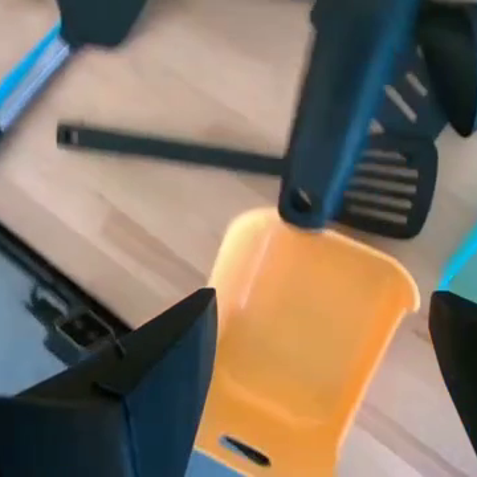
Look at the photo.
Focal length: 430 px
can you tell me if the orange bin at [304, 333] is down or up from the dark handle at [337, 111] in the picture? down
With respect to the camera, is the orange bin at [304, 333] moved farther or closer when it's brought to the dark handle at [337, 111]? closer
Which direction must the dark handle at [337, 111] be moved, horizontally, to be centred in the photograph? left
